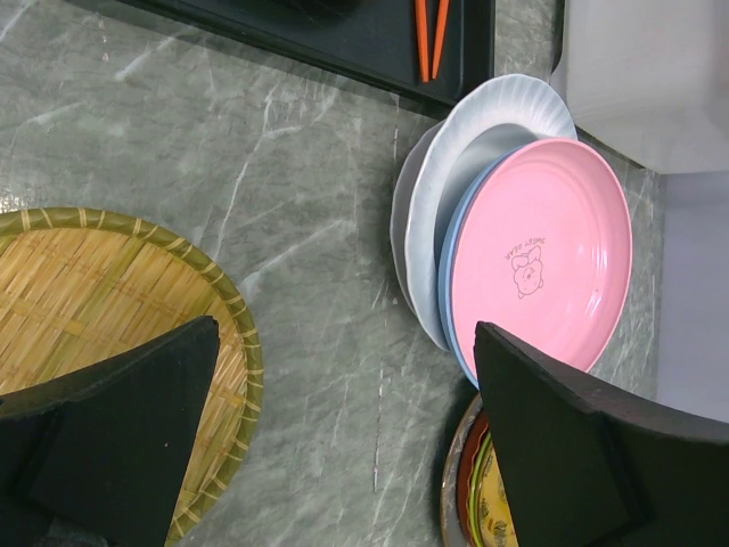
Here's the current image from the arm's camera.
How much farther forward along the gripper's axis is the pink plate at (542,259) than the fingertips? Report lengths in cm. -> 15.7 centimetres
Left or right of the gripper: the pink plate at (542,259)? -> right
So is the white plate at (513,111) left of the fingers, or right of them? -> right
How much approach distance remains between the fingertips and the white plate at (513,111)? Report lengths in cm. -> 20.5 centimetres
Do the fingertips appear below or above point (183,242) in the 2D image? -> below
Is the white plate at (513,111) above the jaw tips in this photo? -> yes
